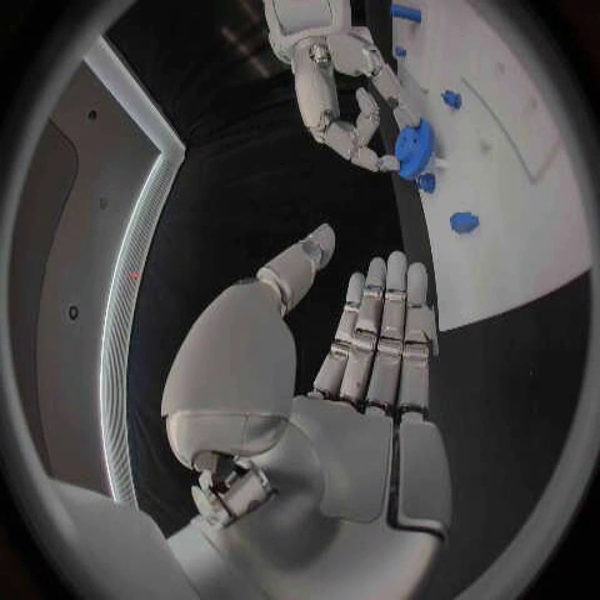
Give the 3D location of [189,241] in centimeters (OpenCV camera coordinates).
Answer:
(-72.6, -29.4, 92.1)

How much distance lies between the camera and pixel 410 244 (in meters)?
0.309

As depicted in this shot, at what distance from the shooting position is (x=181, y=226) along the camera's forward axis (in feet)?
3.289

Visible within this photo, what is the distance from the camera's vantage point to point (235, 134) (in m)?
1.127

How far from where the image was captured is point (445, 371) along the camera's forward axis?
16.3 centimetres

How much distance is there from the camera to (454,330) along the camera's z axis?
0.150 metres

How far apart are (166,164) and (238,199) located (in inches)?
52.15

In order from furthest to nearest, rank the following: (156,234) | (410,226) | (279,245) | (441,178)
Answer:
(156,234), (279,245), (410,226), (441,178)

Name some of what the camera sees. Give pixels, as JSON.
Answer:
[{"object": "gear", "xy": [414, 146]}]

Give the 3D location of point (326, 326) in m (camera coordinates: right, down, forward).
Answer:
(0.082, 0.076, 0.578)

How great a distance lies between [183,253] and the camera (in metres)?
0.914

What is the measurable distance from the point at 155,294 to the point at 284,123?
1324 millimetres

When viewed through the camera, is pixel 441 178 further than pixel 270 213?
No

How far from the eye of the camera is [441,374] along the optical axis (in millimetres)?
171

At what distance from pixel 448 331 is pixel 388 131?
1.492ft

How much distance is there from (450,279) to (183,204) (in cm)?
159.0

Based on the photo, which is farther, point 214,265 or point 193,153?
point 193,153

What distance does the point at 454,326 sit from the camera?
0.483 ft
